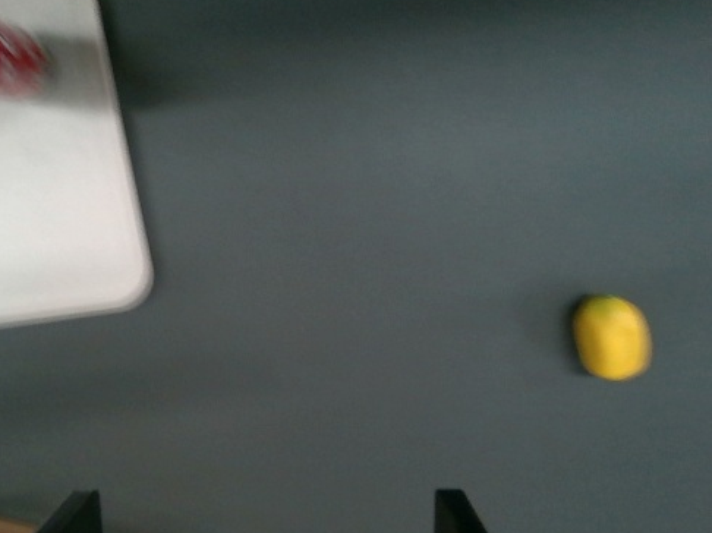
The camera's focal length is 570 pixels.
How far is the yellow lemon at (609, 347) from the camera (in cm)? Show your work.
Physical size: about 7.8 cm
Opposite edges: (609, 295), (609, 381)
Size in pixels = 381 - 295 = 86 px
Depth = focal length * physical size / size in pixels = 570 * 7.8 / 86 = 51.7 cm
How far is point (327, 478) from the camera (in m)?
0.554
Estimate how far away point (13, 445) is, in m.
0.514
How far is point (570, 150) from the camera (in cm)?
47.6
